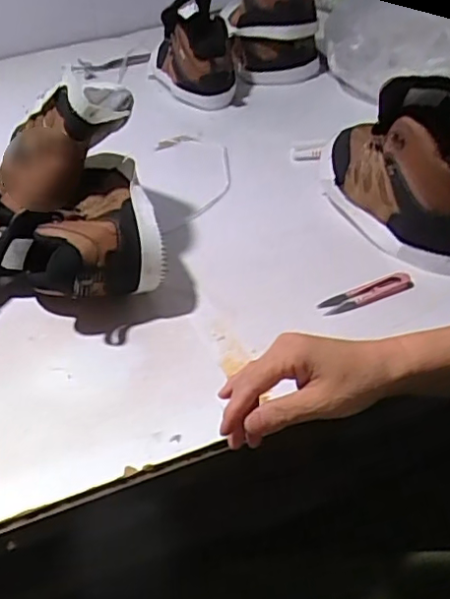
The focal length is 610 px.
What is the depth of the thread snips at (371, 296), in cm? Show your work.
Edges: (318, 309), (410, 275)
Physical size ≈ 10.0 cm
Size in pixels = √((410 − 318)² + (309 − 275)²) = 98 px
Distance from the camera = focal length × physical size / size in pixels = 610 × 10.0 / 98 = 62.2 cm
